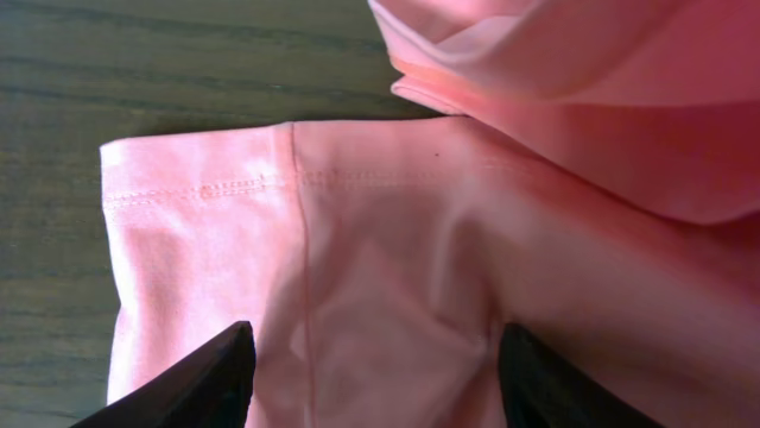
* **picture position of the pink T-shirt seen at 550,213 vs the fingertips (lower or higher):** higher
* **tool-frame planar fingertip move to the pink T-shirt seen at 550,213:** 4.5 cm to the right, 2.9 cm up
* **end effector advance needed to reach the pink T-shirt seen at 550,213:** 1.9 cm
